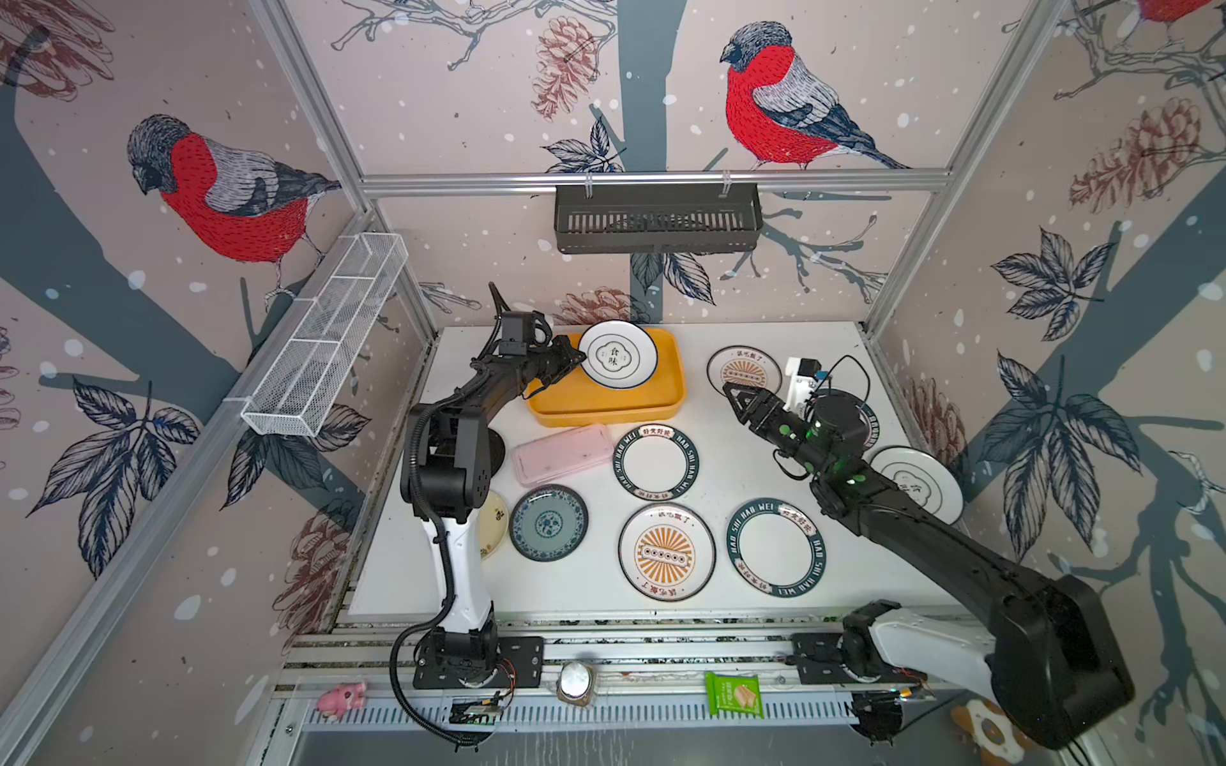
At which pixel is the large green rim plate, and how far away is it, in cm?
(776, 547), 85.6 cm
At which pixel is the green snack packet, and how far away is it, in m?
(737, 694), 0.701 m
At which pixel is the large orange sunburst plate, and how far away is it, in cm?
(667, 553), 85.2 cm
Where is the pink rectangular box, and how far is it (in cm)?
(579, 449), 97.9 cm
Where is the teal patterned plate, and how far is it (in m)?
(548, 523), 0.893 m
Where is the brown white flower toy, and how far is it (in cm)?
(996, 741), 65.3 cm
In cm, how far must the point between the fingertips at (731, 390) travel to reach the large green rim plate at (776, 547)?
31.4
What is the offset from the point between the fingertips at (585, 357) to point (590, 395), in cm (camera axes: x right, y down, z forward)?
1.4, 8.1, -3.7
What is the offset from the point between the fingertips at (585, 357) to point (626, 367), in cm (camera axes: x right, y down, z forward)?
9.0, 2.2, 0.6
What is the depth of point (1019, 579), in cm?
44.7
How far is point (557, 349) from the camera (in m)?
0.916
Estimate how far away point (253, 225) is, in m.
0.711
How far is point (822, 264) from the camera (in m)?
1.132
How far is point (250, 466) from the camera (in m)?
0.700
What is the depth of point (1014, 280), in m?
0.789
